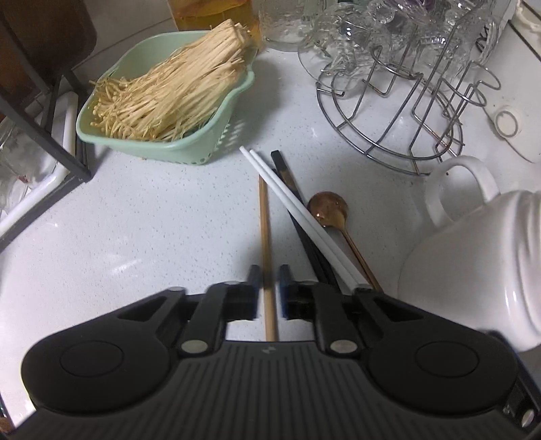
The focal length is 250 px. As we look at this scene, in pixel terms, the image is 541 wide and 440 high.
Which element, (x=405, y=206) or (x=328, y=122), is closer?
(x=405, y=206)

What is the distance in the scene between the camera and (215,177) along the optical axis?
20.0 centimetres

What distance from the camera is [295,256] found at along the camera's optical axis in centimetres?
17.8

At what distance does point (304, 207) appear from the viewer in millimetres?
184

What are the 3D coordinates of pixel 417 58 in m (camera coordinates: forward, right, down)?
(0.184, 0.146, -0.154)

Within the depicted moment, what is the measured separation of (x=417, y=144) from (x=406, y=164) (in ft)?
0.097

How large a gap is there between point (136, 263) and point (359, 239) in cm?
17.2

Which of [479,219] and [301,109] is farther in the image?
[301,109]

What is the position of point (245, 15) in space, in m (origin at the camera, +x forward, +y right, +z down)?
(0.197, -0.024, -0.199)

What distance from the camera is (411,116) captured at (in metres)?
0.219

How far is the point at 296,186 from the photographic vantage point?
196 millimetres

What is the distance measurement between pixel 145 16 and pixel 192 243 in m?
0.289

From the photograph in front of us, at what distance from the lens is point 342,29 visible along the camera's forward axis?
146 mm

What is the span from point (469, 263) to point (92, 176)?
0.991 ft

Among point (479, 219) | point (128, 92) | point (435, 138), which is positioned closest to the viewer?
point (479, 219)

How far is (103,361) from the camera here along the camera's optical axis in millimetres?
47

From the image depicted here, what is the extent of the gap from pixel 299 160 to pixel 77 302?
0.231m

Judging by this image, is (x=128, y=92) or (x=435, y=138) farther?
(x=435, y=138)

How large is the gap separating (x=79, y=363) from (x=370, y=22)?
236mm

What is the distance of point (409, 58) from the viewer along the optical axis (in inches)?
7.59

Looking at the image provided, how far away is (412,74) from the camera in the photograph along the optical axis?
21.8cm

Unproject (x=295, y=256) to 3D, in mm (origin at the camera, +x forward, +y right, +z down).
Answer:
(178, 18, 30)

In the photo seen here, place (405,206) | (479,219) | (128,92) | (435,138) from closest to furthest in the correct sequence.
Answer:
(479,219)
(128,92)
(405,206)
(435,138)
